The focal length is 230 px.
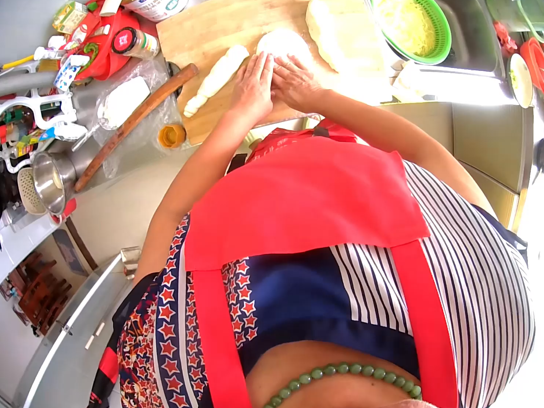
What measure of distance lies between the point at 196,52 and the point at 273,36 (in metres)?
0.180

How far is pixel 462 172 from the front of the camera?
19.6cm

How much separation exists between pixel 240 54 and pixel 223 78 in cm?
6.4

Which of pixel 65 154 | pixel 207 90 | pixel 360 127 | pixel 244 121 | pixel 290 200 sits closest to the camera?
pixel 290 200

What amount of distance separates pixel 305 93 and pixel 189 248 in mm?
359

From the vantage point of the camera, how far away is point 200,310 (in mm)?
142

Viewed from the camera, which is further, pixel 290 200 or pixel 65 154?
pixel 65 154

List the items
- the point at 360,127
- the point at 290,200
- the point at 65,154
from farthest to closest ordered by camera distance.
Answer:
the point at 65,154 → the point at 360,127 → the point at 290,200

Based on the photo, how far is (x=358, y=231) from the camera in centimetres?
15.3

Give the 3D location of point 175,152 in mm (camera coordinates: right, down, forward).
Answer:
(-244, -132, 529)

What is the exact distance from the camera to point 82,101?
1.633 ft

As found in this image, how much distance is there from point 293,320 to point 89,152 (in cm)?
78.3

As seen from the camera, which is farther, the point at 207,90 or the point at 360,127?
the point at 207,90

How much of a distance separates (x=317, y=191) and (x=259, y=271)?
3.20 inches

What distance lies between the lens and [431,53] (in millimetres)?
491

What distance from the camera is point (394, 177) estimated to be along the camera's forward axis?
18.5 cm

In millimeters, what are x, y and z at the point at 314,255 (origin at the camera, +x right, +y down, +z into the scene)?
(30, 36, 155)

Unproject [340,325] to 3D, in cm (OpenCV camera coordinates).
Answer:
(4.1, 7.1, 11.5)

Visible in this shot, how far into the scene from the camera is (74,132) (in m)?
0.482

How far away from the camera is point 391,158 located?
0.207 m

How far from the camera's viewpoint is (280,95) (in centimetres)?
43.4

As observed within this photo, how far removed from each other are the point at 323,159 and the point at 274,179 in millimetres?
53

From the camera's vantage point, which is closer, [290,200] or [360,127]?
[290,200]
